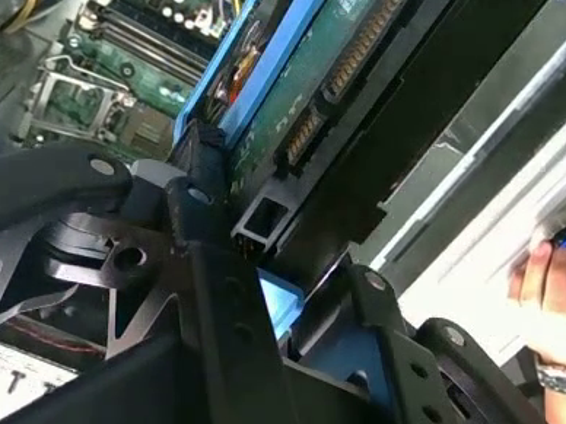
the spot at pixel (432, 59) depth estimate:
0.101 m
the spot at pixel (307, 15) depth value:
0.126 m
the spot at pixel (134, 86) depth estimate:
0.427 m
